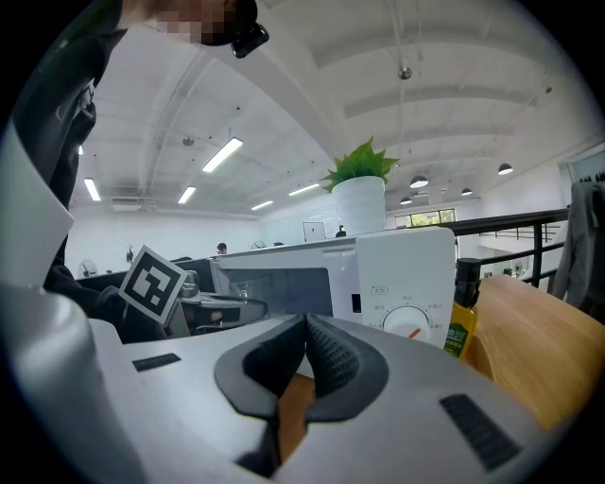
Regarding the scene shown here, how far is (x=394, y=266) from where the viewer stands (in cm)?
10.3

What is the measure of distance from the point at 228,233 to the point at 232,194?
179.0 cm

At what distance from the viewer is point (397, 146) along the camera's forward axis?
347.4 centimetres

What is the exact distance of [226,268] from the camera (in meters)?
0.326

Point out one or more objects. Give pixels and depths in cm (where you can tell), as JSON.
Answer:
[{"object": "control panel", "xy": [406, 273], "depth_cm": 9.9}, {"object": "yellow bottle", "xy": [460, 317]}]

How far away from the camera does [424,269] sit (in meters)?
0.090

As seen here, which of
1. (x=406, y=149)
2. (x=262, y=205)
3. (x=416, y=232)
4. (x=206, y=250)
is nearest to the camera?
(x=416, y=232)

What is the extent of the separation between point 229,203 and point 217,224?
41.83 inches

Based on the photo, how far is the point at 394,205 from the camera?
5671mm

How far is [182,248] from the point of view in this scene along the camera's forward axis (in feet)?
15.364

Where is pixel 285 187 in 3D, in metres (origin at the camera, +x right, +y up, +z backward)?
(-0.843, 2.266, -5.686)

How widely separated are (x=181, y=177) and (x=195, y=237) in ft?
8.199

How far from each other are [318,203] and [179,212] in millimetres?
5782

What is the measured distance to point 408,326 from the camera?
0.292 feet

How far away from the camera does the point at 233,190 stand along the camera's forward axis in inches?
210.44

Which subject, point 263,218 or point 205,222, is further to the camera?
point 263,218

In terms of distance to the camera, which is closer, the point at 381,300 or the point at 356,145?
the point at 381,300

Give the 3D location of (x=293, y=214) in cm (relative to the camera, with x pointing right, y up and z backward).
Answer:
(-52.4, 124.8, -623.8)
